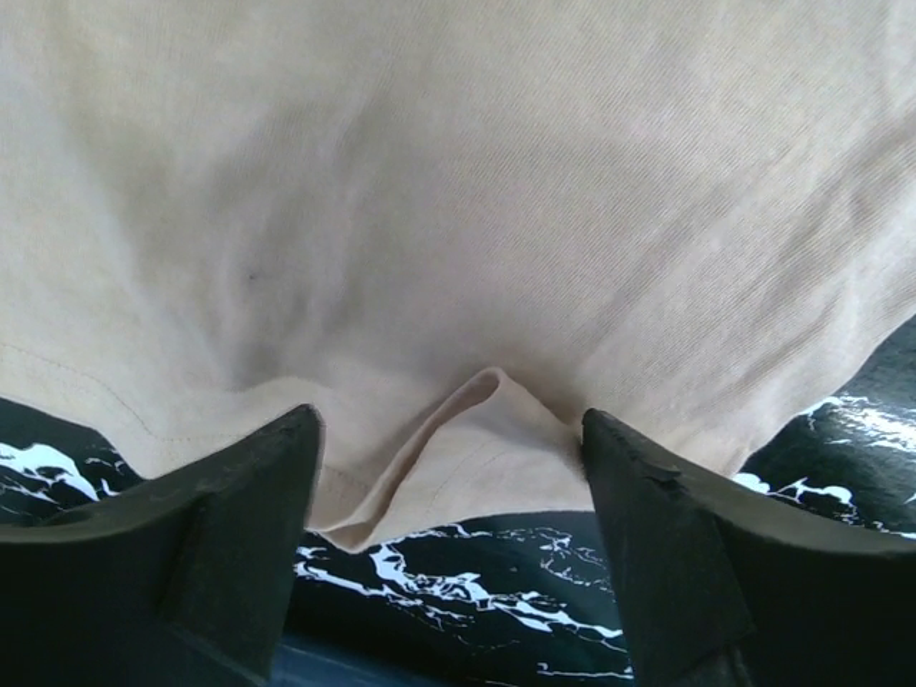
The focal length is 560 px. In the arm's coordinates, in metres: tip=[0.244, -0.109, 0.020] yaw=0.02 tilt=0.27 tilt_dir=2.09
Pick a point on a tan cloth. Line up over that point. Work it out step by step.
Tan cloth: at (452, 225)
Where the gripper would land: (456, 405)
Offset right in the picture ≈ -0.001 m
Offset up in the picture ≈ 0.052 m
Picture right, in the arm's axes = (cos(yaw), sin(yaw)) = (cos(0.02), sin(0.02)) = (1.000, 0.020)
Picture up, in the arm's axes = (-sin(yaw), cos(yaw)) = (-0.020, 1.000)
Move = offset right * picture right + offset up * picture up = -0.001 * (1.000, 0.020) + 0.052 * (-0.020, 1.000) = (-0.002, 0.052) m
Goal = tip + move = (0.244, -0.109) + (-0.002, 0.052) = (0.242, -0.057) m
Length of the move = sqrt((-0.002)^2 + 0.052^2) = 0.052 m
Already lined up (within 0.02 m)? 0.052 >= 0.02, so no
